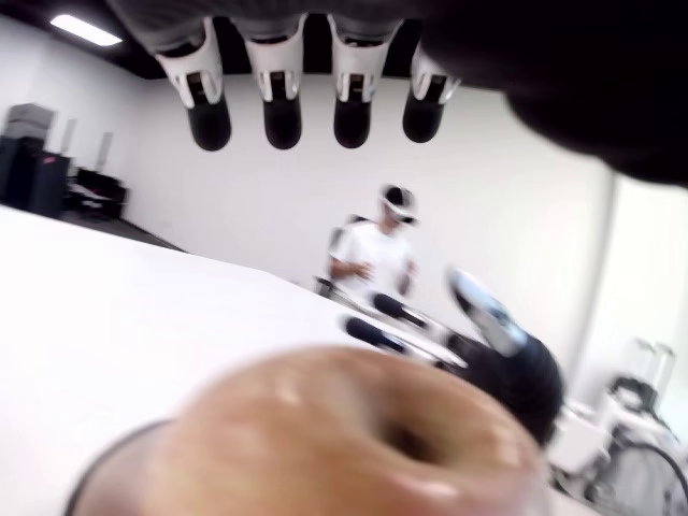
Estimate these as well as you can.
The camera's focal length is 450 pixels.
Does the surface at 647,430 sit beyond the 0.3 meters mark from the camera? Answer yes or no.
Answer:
no
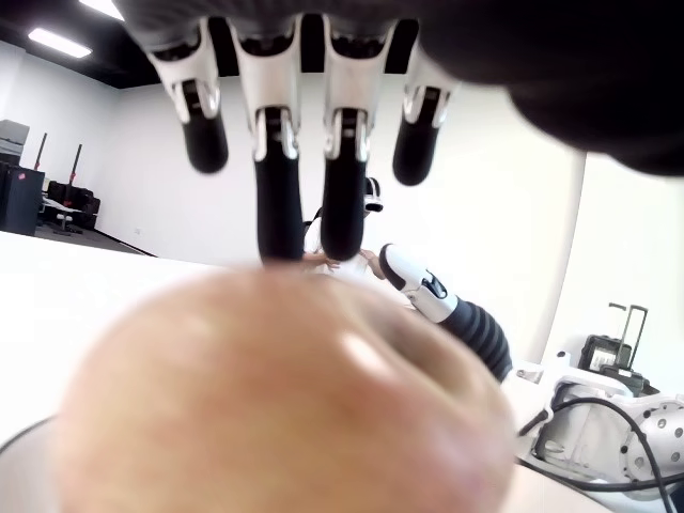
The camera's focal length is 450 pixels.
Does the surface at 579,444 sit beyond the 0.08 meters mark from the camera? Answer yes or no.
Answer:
yes
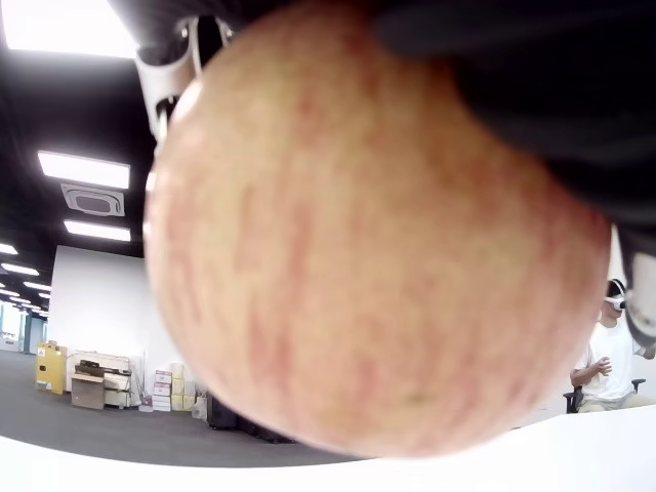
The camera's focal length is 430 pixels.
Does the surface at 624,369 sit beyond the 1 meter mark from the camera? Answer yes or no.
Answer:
yes
